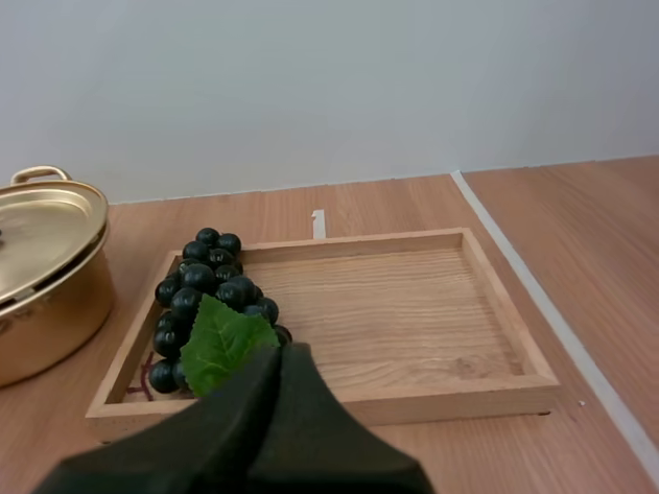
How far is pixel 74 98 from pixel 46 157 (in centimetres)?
8.5

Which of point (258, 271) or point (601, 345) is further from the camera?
point (258, 271)

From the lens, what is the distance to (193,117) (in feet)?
1.441

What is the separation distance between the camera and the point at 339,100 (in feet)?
1.431

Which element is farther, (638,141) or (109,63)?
(638,141)

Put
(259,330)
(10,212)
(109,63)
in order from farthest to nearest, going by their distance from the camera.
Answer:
(109,63) → (10,212) → (259,330)

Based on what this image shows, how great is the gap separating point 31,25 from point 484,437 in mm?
507

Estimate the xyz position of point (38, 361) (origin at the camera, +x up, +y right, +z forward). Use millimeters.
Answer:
(-79, -199, 273)

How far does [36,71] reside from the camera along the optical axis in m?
0.404

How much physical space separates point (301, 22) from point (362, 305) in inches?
11.04

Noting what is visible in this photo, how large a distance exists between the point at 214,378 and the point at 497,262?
0.247m

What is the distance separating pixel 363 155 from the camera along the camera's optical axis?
47.2cm

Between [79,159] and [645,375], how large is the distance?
1.820ft

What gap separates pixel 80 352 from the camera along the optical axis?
11.73 inches

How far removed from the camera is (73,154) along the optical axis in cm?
45.6

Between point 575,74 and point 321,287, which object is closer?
point 321,287

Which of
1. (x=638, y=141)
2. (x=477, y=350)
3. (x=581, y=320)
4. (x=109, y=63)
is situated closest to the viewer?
(x=477, y=350)

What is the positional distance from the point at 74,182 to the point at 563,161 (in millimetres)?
521

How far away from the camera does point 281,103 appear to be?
43.5cm

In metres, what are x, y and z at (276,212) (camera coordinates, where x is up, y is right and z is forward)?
(0.038, -0.058, 0.446)

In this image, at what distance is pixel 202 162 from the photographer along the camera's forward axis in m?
0.470

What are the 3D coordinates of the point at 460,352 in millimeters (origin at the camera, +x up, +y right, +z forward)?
(-68, 84, 259)

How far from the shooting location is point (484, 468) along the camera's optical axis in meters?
0.207
